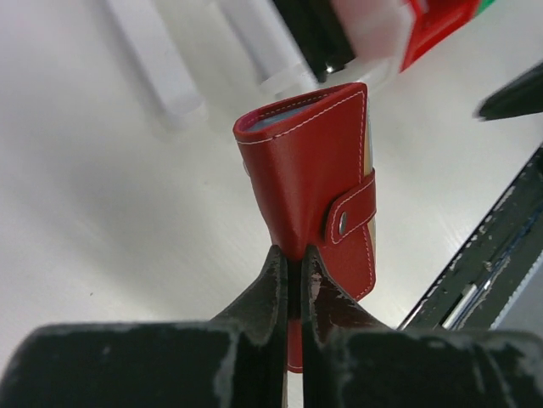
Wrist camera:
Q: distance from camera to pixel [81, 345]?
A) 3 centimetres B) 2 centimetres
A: A
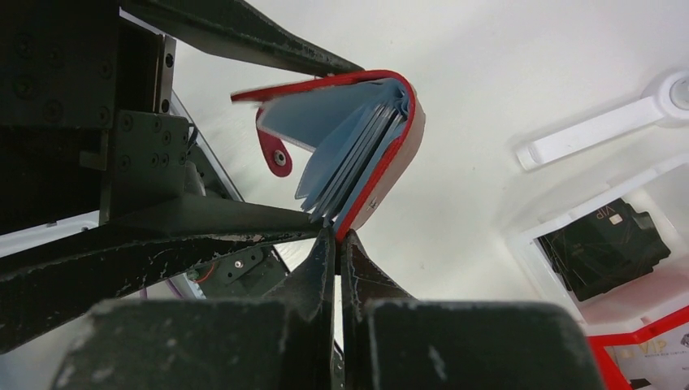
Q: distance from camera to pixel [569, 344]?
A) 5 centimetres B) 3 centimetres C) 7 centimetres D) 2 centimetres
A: B
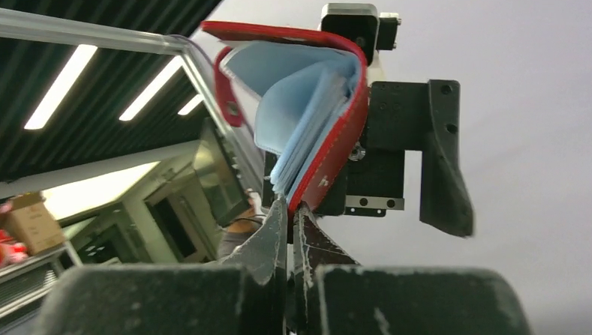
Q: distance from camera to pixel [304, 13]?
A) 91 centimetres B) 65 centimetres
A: B
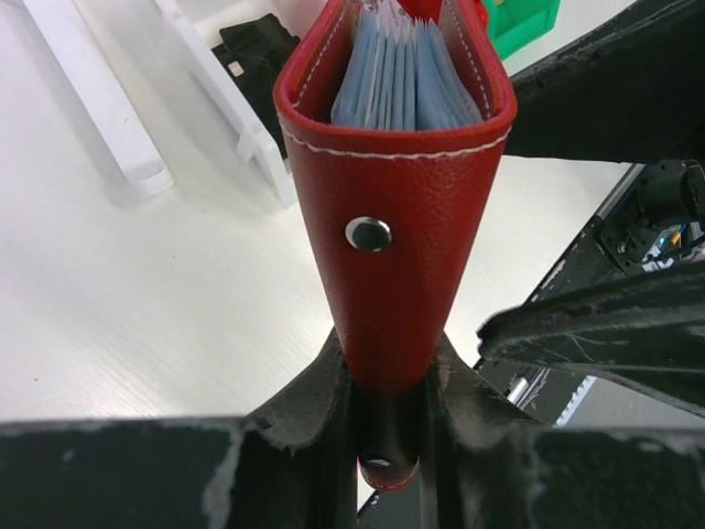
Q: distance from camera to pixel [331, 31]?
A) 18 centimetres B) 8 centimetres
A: B
